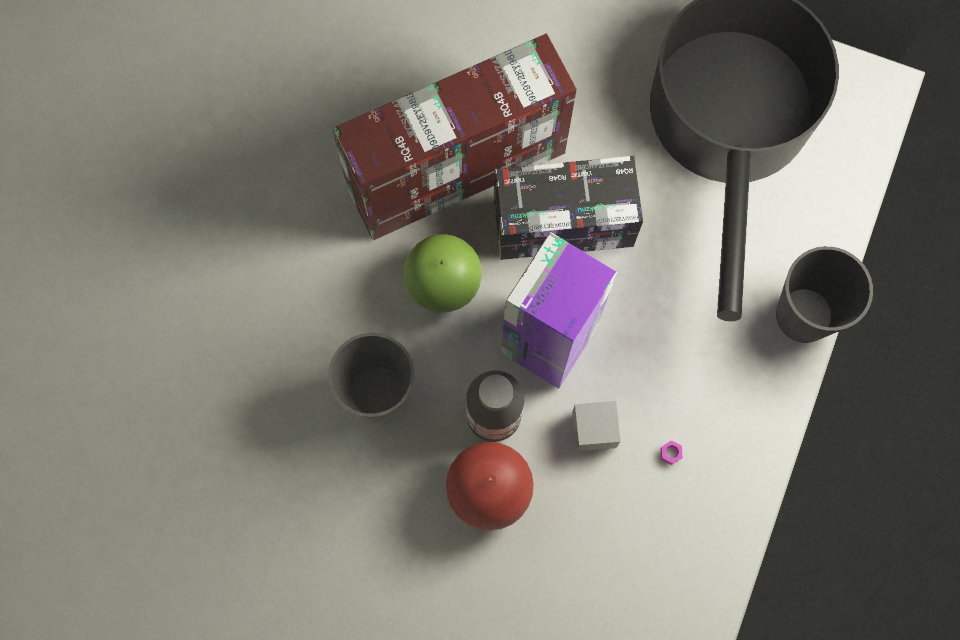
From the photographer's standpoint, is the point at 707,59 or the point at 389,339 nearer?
the point at 389,339

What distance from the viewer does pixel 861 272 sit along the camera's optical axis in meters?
1.300

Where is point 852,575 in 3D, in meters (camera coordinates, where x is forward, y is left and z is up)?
(2.011, -0.525, -0.360)

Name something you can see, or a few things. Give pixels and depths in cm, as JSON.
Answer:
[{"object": "bottle", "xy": [494, 405], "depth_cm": 124.7}, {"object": "block", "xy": [596, 426], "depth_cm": 131.9}]

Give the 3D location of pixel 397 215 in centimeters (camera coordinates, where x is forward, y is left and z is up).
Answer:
(136.3, 7.9, 10.0)

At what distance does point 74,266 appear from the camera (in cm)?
139.3

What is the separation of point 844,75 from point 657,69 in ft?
0.709

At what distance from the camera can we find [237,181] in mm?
1415

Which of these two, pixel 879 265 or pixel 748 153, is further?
pixel 879 265

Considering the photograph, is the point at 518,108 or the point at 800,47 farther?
the point at 800,47

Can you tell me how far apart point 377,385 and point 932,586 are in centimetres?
102.8

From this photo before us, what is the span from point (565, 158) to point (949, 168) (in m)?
0.970

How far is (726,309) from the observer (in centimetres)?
125.8

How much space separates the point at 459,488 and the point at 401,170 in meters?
0.288

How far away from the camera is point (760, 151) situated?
1.327 meters

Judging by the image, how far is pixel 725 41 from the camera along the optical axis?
4.761 feet

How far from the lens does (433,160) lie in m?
1.269

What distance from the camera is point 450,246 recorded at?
1333mm
